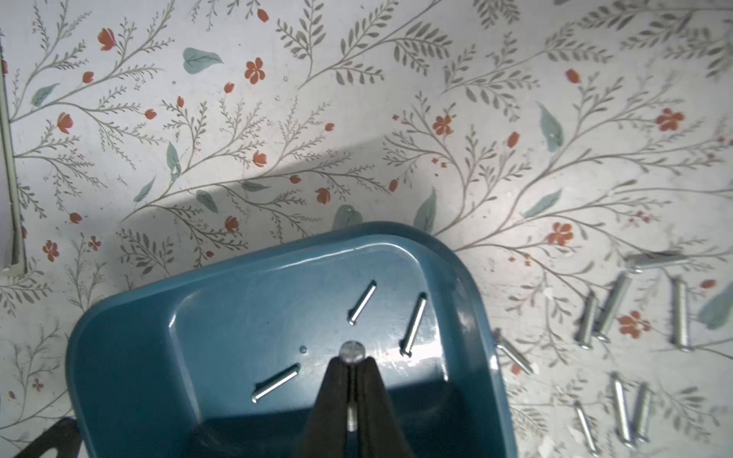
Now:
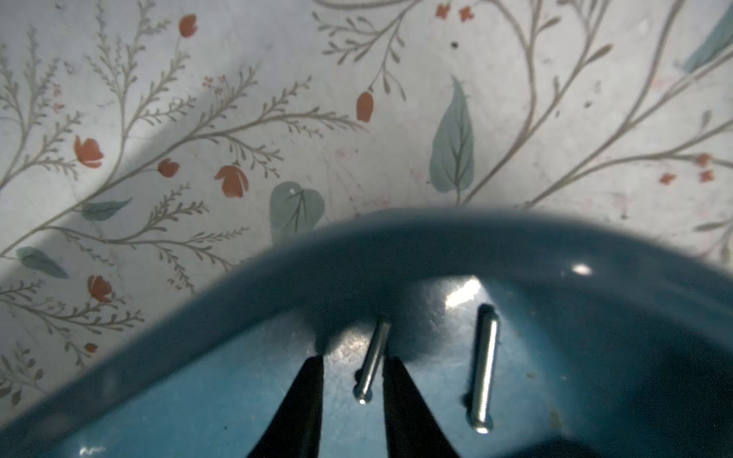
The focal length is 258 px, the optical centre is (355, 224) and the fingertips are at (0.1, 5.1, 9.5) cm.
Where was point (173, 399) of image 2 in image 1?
[245, 298]
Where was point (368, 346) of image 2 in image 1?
[360, 297]
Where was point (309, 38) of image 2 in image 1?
[378, 150]
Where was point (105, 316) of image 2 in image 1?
[227, 239]
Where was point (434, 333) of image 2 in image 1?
[393, 299]
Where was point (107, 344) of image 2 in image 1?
[220, 255]
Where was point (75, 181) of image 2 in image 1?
[246, 169]
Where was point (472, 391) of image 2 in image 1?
[405, 337]
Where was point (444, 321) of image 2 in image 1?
[400, 293]
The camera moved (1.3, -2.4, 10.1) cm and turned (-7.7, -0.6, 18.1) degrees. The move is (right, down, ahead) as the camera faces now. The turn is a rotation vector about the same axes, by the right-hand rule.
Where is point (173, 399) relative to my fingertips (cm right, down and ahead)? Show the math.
In image 1: (245, 298)
Lens distortion: small
Without the rotation = (245, 298) rotated by (7.7, 0.6, -18.1) degrees = (274, 290)
Disparity in y = 290 - 399 = -109 px
Pixels from centre = 290 - 224 = 66 px
Depth = (focal length * move down - pixels from centre * move ahead) / disparity = (258 * (-2.4) - 66 * 10.1) / (-109) = (-619.2 - 666.6) / (-109) = -1285.8 / (-109) = 11.8 cm
Right of the camera ≈ -8.3 cm
Down from the camera ≈ 7.5 cm
From the fingertips = (right, down, depth) - fingertips = (-8.3, 7.5, 11.8) - (0.1, 5.1, 9.5) = (-8.4, 2.4, 2.3) cm
Between the fingers? no
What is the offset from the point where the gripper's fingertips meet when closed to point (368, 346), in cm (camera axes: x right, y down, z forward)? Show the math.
In image 1: (360, 297)
Lens distortion: small
Without the rotation = (360, 297) rotated by (7.7, 0.6, -18.1) degrees = (379, 256)
Disparity in y = 256 - 346 = -90 px
Pixels from centre = 256 - 224 = 32 px
Depth = (focal length * move down - pixels from centre * move ahead) / disparity = (258 * (-2.4) - 32 * 10.1) / (-90) = (-619.2 - 323.2) / (-90) = -942.4 / (-90) = 10.5 cm
Right of the camera ≈ 0.5 cm
Down from the camera ≈ 4.7 cm
From the fingertips = (right, down, depth) - fingertips = (0.5, 4.7, 10.5) - (0.1, 5.1, 9.5) = (0.4, -0.4, 1.0) cm
Between the fingers? maybe
